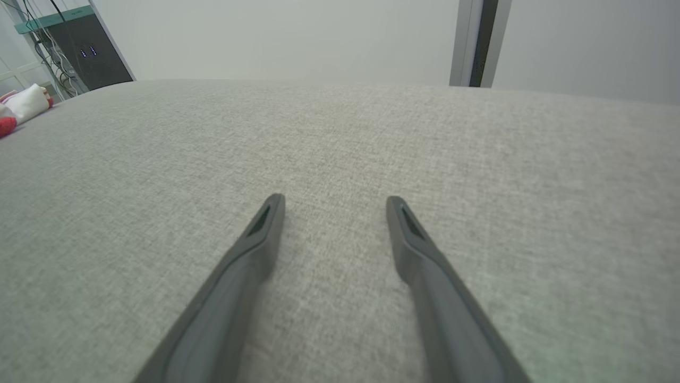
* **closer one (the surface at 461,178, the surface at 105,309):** the surface at 105,309
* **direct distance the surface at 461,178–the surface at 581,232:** 1.7 inches
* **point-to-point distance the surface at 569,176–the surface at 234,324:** 5.3 inches
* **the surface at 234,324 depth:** 2.5 inches
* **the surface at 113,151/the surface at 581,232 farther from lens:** the surface at 113,151
